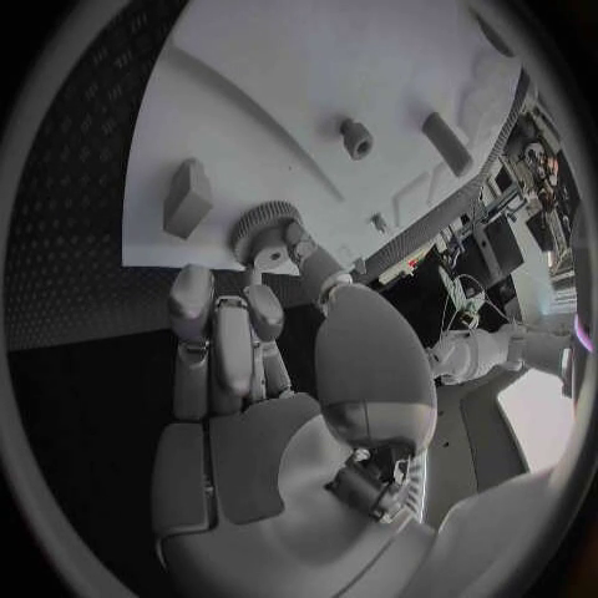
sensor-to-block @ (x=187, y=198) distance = 5.2 centimeters
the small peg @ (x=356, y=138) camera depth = 5.9 centimeters
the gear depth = 11.9 centimeters
